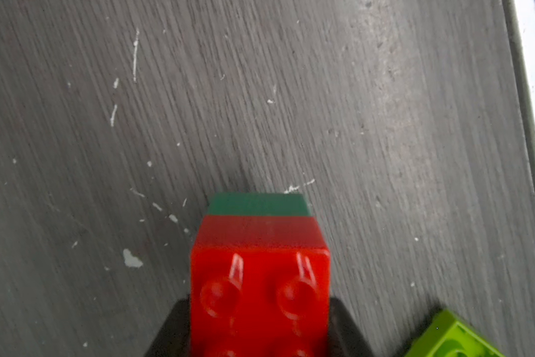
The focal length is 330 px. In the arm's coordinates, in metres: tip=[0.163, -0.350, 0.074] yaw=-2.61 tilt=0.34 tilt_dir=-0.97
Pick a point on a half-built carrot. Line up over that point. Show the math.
Half-built carrot: pixel (259, 256)
Where the gripper would land: (252, 319)
Error right in the image ≈ 0.003 m
Error up in the image ≈ 0.028 m
Image right, in the arm's axes = (cos(yaw), sin(yaw)) = (cos(-2.61), sin(-2.61)) = (-0.862, -0.507)
Image up, in the arm's axes = (-sin(yaw), cos(yaw)) = (0.507, -0.862)
Move = error right * image right + error up * image up = 0.003 * (-0.862, -0.507) + 0.028 * (0.507, -0.862) = (0.012, -0.026) m
Target = tip + move = (0.163, -0.350) + (0.012, -0.026) = (0.175, -0.376) m
Distance to move = sqrt(0.012^2 + (-0.026)^2) = 0.029 m
Lined up to begin with (within 0.02 m)? 0.029 >= 0.02, so no
